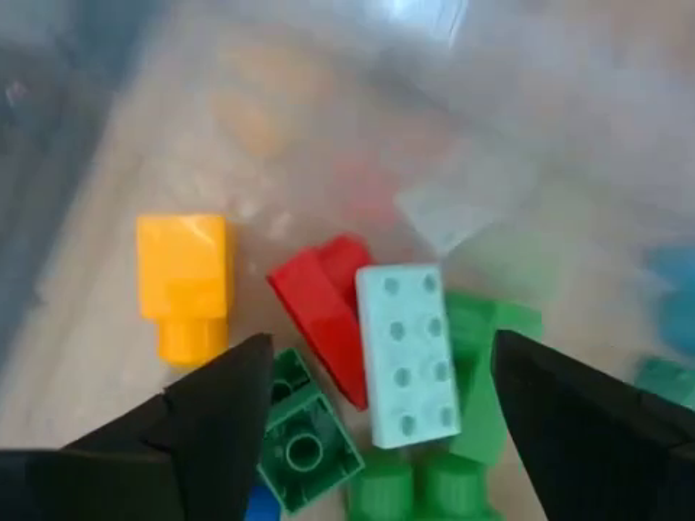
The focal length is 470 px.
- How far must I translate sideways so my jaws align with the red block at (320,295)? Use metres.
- Left: 0.016 m.
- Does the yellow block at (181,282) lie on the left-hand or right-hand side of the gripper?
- Left.
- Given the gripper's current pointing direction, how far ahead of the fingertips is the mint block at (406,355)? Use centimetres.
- 5.1 cm.
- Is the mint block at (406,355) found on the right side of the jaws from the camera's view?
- Yes.
